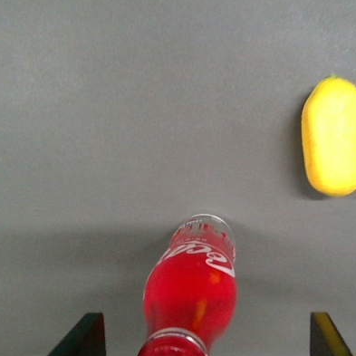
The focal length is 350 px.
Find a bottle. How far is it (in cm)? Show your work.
Location: (193, 295)
Edge pixels: (143, 310), (228, 324)
Size in pixels = sqrt((228 - 143)^2 + (324 - 310)^2) = 86 px
Real size: about 4.2 cm
Distance = focal length * real size / size in pixels = 350 * 4.2 / 86 = 17.1 cm
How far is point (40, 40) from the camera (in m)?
0.270
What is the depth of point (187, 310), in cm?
15.7
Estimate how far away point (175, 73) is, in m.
0.274
